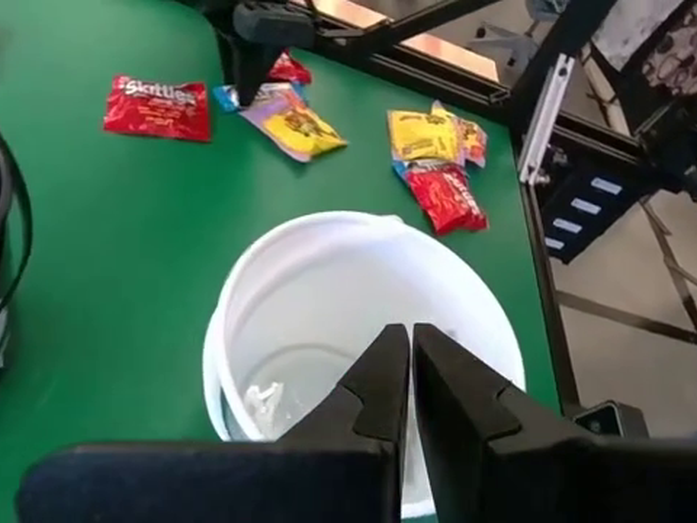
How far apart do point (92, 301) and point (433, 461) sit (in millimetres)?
282

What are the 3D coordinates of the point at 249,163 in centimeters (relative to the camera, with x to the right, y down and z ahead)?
(-8.7, -8.6, 42.0)

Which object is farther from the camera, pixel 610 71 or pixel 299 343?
pixel 610 71

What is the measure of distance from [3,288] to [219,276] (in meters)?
0.146

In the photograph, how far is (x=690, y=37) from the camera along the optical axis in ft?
7.924

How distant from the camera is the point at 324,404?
68 mm

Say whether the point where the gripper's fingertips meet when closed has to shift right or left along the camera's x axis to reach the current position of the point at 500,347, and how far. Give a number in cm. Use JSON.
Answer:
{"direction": "right", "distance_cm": 6.4}

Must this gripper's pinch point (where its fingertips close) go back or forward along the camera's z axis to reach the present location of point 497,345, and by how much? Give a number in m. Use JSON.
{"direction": "forward", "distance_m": 0.133}

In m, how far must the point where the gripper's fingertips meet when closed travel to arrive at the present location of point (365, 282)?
0.174

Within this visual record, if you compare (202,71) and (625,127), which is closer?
(202,71)

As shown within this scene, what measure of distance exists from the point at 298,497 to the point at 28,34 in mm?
533

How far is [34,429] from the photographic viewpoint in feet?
0.826

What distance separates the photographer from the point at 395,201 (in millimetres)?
450

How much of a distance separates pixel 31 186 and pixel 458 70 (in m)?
0.508

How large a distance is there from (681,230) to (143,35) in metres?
2.620

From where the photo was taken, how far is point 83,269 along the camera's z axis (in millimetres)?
314

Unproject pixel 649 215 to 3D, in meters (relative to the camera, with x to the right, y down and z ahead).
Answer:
(1.509, -0.228, 2.269)

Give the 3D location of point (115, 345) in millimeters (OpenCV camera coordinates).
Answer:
(-141, 51, 291)

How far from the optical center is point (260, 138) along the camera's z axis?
44.4 cm

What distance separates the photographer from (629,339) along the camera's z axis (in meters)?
1.683

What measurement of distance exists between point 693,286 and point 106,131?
2.398m

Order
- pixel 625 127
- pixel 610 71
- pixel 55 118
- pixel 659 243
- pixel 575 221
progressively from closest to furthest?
pixel 55 118
pixel 575 221
pixel 659 243
pixel 625 127
pixel 610 71

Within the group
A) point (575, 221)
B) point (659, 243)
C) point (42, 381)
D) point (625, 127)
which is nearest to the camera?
point (42, 381)

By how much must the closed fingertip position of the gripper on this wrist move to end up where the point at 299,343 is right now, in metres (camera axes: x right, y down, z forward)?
(-0.047, 0.034, 0.203)

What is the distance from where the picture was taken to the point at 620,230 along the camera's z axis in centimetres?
210.5

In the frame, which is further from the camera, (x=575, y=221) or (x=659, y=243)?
(x=659, y=243)

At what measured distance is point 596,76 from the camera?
3.034 m
